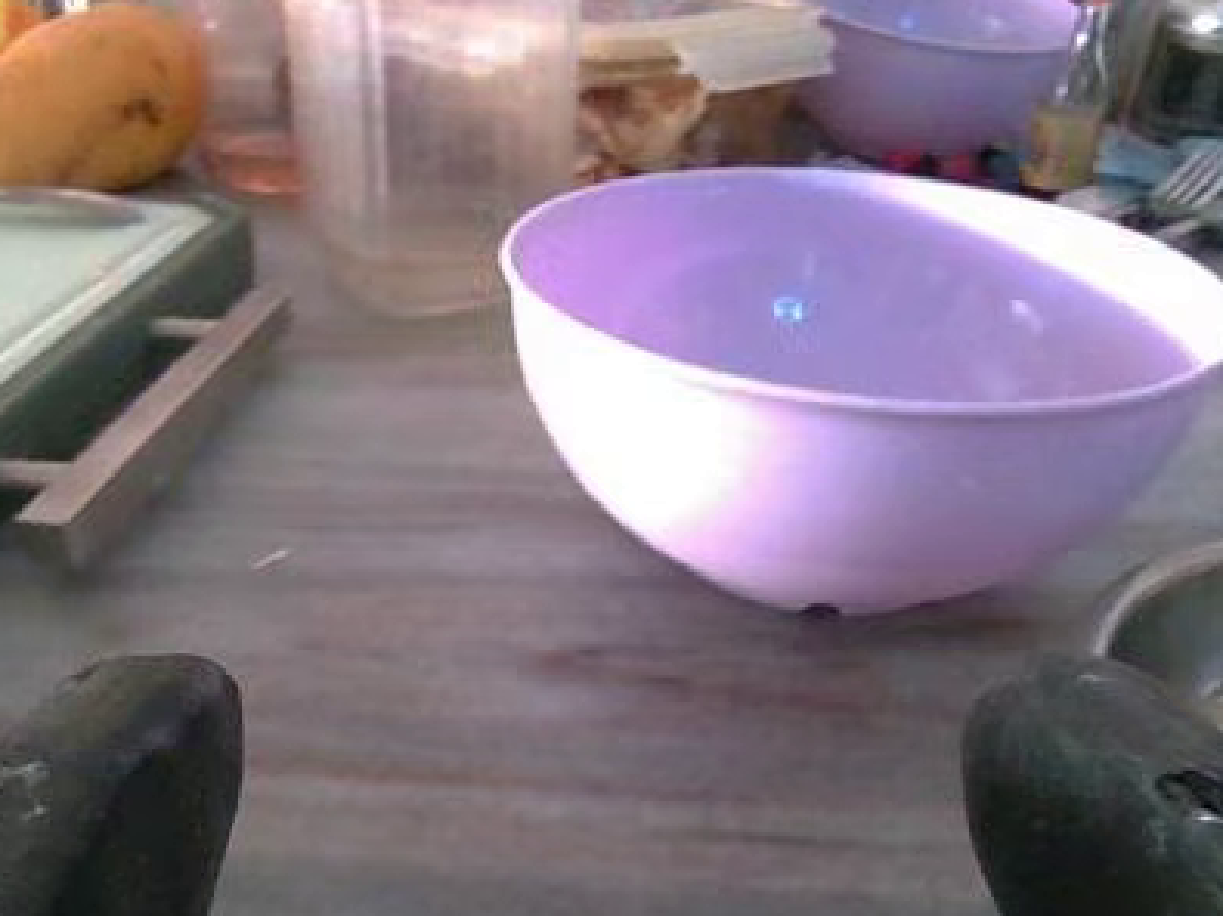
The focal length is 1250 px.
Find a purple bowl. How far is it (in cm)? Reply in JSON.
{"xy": [874, 375], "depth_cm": 28.7}
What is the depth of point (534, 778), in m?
0.209
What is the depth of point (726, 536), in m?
0.218
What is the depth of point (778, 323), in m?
0.292
